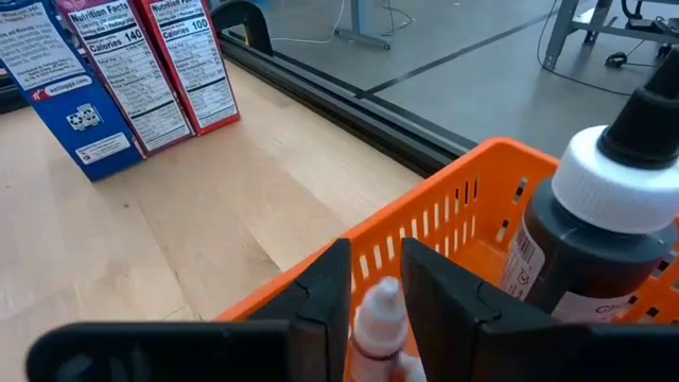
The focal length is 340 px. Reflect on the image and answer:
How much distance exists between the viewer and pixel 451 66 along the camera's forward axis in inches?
93.40

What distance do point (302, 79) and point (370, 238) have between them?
24.1cm

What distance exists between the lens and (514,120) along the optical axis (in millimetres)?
1807

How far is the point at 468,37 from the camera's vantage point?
274.5cm

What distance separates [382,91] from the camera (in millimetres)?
2171

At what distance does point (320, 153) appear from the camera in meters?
0.26

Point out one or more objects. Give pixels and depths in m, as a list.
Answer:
- orange basket (456, 212): 0.159 m
- small white-capped bottle (377, 312): 0.102 m

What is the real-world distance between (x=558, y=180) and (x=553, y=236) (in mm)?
15

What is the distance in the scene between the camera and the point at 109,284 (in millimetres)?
187

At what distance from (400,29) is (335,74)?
1.03m

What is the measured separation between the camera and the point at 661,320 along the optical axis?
13.1cm

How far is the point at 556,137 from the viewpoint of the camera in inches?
65.42

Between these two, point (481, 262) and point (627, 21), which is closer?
point (481, 262)

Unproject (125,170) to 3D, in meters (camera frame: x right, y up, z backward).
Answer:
(-0.169, 0.018, -0.267)

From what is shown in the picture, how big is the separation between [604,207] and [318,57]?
2.83 m

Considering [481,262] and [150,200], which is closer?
[481,262]

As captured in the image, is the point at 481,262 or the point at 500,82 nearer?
the point at 481,262

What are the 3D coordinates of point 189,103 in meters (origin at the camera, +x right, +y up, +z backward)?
(-0.122, 0.072, -0.275)
